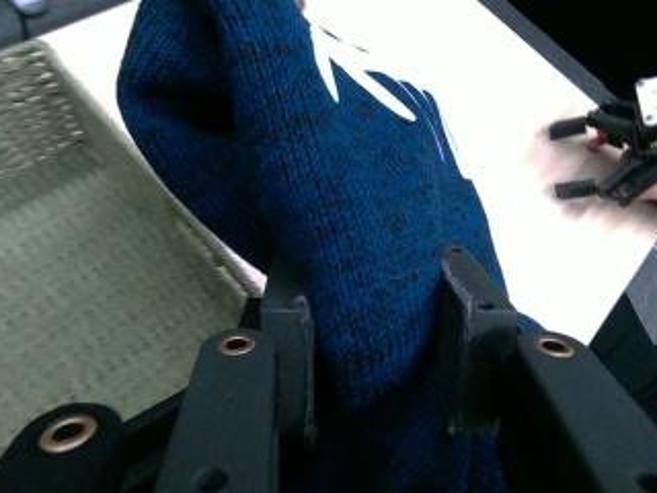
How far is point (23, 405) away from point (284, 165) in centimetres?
33.9

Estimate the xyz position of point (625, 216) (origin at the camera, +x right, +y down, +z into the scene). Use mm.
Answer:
(356, -36, 531)

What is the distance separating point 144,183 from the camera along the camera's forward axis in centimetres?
34.9

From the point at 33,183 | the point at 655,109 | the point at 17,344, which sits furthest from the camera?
the point at 655,109

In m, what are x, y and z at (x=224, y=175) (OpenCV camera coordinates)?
(-0.023, -0.016, 0.101)

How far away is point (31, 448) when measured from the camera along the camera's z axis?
0.052 m

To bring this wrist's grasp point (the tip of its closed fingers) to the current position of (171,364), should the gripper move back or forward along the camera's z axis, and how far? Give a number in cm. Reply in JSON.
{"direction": "forward", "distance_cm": 23.5}

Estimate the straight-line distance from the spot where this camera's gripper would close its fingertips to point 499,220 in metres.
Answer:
0.413

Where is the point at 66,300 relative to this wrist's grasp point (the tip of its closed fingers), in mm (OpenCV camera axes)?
(-217, 36, 236)

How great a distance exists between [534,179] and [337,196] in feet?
1.664

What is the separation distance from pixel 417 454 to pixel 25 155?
0.409 metres

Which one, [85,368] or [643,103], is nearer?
[85,368]

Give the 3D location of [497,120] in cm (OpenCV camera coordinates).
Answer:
(20.9, -15.6, 54.7)

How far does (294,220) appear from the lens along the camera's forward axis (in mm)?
82

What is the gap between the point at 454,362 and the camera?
8.0 cm

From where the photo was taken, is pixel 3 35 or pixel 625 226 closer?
pixel 625 226

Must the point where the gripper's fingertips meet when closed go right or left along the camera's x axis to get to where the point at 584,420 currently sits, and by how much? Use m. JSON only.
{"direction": "right", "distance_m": 0.022}

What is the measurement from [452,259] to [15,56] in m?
0.345

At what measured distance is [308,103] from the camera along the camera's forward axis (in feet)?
0.272

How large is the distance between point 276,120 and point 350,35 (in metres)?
0.521

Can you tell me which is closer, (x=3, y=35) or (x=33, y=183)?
(x=33, y=183)

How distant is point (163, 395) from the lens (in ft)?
1.108

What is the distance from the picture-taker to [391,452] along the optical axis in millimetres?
83

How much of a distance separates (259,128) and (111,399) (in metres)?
0.318

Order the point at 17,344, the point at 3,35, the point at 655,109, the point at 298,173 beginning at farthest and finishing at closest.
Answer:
the point at 3,35 > the point at 655,109 > the point at 17,344 > the point at 298,173

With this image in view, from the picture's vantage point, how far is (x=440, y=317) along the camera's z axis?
0.287 feet

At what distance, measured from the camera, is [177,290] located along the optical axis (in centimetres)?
37.2
